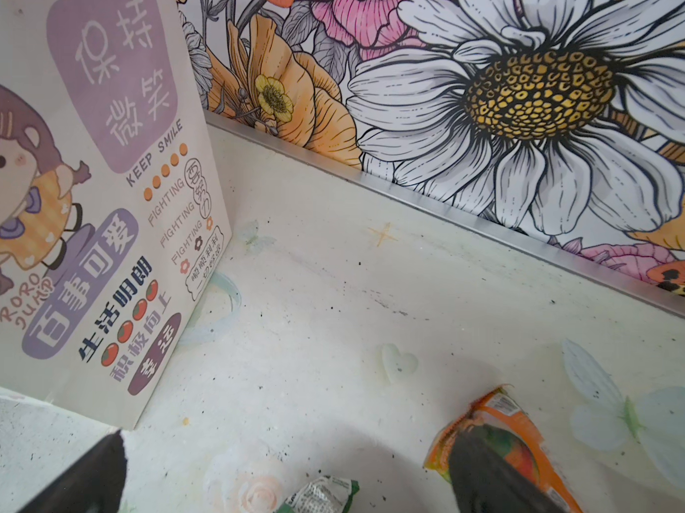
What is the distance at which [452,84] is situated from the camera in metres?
0.339

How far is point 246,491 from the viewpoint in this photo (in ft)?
0.819

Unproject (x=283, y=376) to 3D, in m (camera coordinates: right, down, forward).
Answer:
(-0.057, 0.104, 0.297)

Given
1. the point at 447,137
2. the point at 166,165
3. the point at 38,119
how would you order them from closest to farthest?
the point at 38,119 < the point at 166,165 < the point at 447,137

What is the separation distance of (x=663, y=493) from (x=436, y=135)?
33.2cm

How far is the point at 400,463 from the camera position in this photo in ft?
0.901

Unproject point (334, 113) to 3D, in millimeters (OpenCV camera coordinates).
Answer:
(-15, -165, 417)

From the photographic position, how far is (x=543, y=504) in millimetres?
71

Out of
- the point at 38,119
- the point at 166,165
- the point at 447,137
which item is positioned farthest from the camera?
the point at 447,137

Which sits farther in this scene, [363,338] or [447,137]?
[447,137]

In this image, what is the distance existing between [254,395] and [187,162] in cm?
19.5

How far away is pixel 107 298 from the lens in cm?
19.5

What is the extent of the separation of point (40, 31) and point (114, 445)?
6.30 inches

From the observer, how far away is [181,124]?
22.6 cm

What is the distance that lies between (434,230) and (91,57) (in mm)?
343

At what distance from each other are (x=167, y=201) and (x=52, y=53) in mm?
113

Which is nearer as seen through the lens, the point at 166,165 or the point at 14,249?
the point at 14,249

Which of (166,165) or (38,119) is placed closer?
(38,119)

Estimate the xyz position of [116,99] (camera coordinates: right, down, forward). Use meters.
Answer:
(-0.127, -0.082, 0.168)

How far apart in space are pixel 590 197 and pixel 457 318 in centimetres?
16.8

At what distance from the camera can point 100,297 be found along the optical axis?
0.189 metres

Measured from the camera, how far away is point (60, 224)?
15.2 centimetres

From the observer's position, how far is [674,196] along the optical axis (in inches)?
13.25
